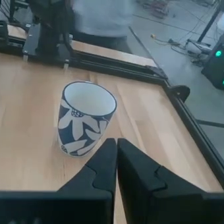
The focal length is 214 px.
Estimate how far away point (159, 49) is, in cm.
410.0
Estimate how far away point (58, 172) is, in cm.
33.9
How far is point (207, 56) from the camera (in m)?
4.196
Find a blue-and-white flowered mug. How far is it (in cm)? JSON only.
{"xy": [85, 118], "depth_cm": 30.2}
